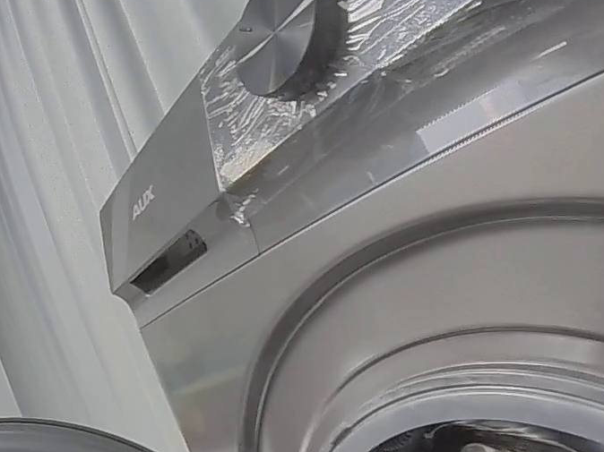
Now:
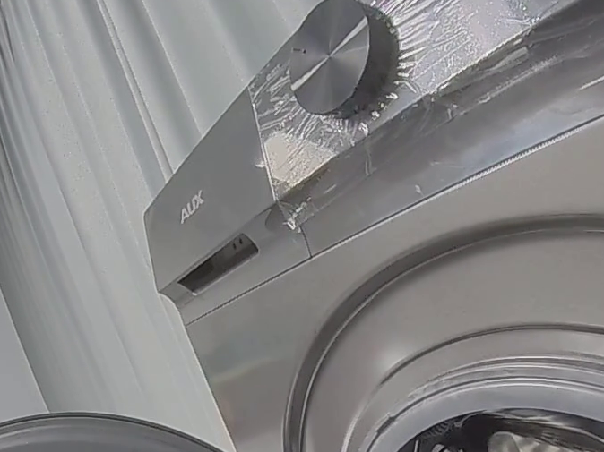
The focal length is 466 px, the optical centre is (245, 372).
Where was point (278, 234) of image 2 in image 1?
[226, 229]
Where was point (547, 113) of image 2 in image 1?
[510, 84]
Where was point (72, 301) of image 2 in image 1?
[46, 306]
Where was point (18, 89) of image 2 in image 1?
out of view
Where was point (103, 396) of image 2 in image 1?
[77, 404]
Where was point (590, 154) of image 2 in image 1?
[559, 129]
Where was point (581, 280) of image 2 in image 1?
[551, 275]
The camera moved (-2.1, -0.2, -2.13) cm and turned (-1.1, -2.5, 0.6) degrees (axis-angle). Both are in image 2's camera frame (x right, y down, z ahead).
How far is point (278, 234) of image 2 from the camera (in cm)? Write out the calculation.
Match in image 1: (226, 229)
Lens distortion: small
Without the rotation = (226, 229) rotated by (1.1, 2.5, -0.6) degrees = (245, 219)
Shift in x = 245 - 278 = -33 px
Pixels from centre = 245 - 245 = 0 px
Depth = (focal length * move right - pixels from centre * move ahead) / shift = (466 * (-2.1) - 0 * (-2.13)) / (-33) = (-978.6 - 0) / (-33) = -978.6 / (-33) = 29.7 cm
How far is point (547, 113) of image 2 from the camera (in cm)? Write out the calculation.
Match in image 1: (510, 84)
Lens distortion: too large to triangulate
Depth by eye ≈ 14.5 cm
